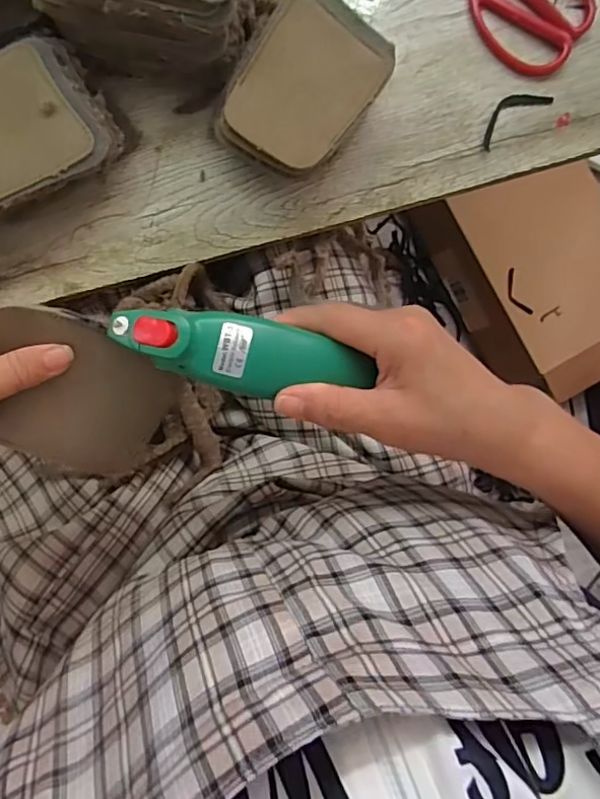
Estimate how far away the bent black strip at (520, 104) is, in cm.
47.5
